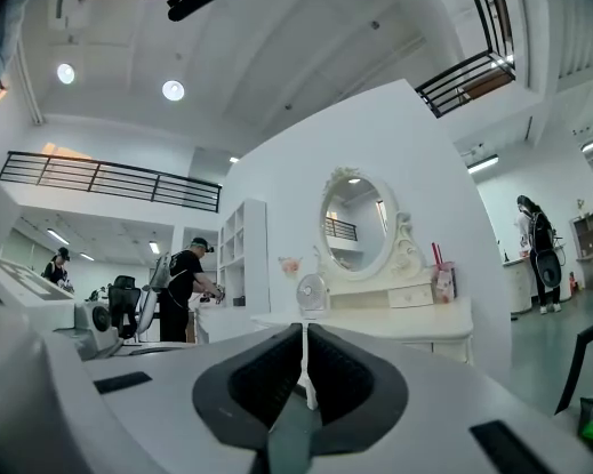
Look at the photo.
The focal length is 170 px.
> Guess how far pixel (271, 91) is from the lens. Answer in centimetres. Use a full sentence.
Pixel (271, 91) appears at a camera distance of 331.1 cm.
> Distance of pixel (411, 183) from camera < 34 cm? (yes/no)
No.
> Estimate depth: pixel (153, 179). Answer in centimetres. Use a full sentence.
From the lens, pixel (153, 179) is about 290.0 cm away.
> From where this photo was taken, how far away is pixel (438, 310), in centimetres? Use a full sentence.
The z-distance from the camera to pixel (438, 310) is 40.9 cm.
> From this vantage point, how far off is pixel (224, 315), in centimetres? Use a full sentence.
The depth of pixel (224, 315) is 131.6 cm.
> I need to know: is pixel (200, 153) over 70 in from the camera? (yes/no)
Yes.
